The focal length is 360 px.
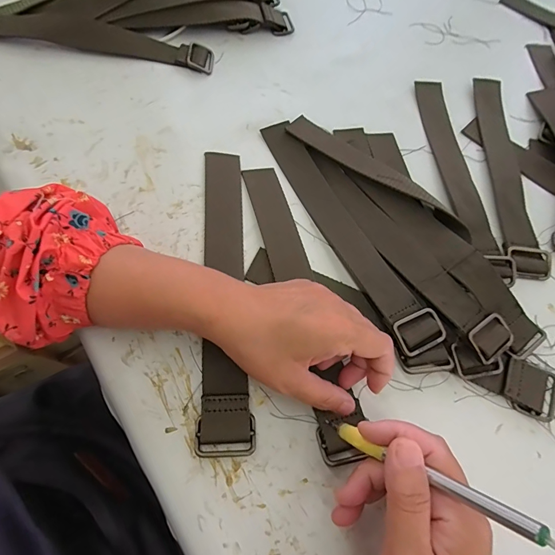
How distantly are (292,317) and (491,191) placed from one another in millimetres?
287

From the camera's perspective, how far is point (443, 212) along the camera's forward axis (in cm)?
35.8

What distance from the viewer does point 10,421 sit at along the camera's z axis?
0.379 m

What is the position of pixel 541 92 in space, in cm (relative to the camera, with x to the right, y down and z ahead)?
(33.1, -23.2, 45.5)

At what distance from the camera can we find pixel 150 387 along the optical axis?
0.905 ft

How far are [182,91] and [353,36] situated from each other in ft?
0.823

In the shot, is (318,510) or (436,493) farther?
(318,510)

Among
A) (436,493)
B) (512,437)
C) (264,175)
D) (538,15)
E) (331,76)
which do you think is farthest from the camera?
(538,15)

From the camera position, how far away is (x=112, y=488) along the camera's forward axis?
346mm

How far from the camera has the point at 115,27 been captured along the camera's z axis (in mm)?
420

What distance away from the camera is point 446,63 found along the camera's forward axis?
468mm

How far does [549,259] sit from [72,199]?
16.62 inches

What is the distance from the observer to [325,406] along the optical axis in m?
0.260

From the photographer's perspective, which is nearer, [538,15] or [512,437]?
[512,437]

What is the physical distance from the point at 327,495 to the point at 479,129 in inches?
16.52

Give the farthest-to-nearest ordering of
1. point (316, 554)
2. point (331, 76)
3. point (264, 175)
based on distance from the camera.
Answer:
point (331, 76) → point (264, 175) → point (316, 554)

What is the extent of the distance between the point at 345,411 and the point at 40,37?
49.9cm

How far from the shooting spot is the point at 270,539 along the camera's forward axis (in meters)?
0.245

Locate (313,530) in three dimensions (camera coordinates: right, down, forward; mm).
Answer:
(25, 174, 250)

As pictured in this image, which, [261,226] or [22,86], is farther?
[22,86]

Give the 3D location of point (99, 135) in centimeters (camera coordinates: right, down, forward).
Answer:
(-17.5, -14.0, 35.9)

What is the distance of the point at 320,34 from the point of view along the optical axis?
47.9 cm

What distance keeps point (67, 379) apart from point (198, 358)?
0.244 metres
